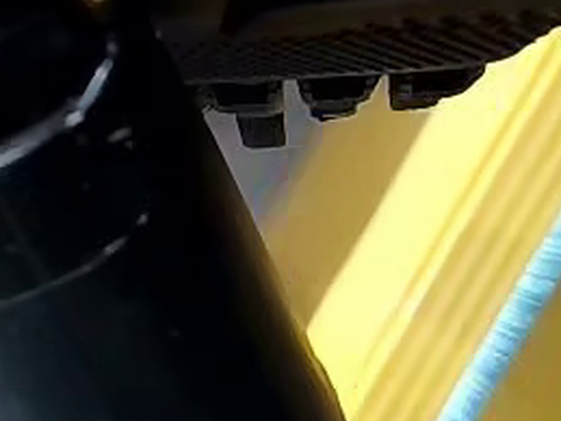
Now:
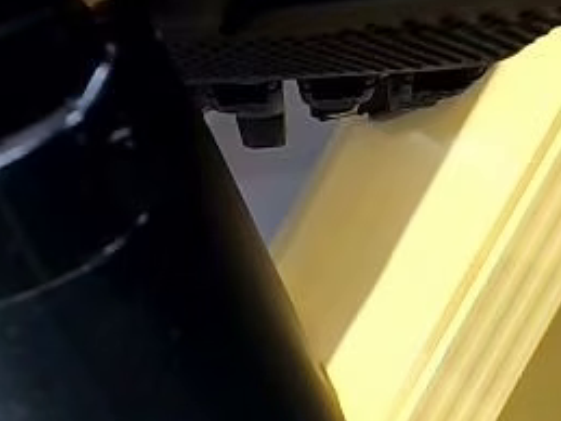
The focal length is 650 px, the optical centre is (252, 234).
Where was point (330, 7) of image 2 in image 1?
on the gripper
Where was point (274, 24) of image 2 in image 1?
on the gripper
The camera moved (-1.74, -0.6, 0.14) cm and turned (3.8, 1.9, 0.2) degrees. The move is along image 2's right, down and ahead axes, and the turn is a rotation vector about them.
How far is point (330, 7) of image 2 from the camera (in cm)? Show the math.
In image 1: it moves with the camera, so can't triangulate
Estimated depth ≈ 6.4 cm
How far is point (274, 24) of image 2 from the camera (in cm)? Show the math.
In image 1: it moves with the camera, so can't triangulate
Estimated depth ≈ 6.8 cm
